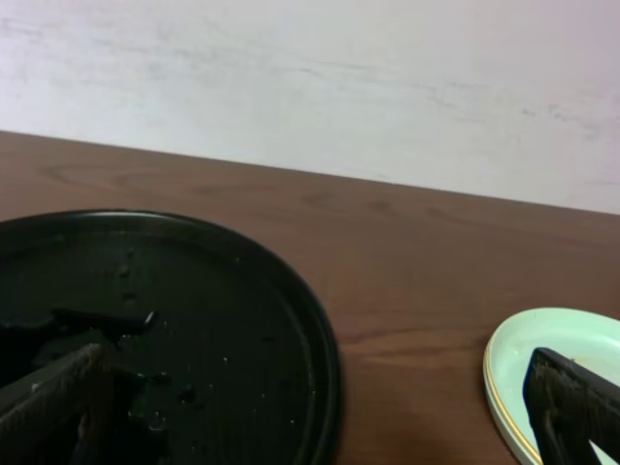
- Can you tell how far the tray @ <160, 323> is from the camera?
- 31.9 centimetres
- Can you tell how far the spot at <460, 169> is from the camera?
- 60.3 centimetres
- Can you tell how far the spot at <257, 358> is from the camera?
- 30.3 centimetres
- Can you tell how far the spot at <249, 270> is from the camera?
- 38.3 centimetres
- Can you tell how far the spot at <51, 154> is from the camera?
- 55.3 centimetres
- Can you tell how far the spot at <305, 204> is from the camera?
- 52.1 centimetres
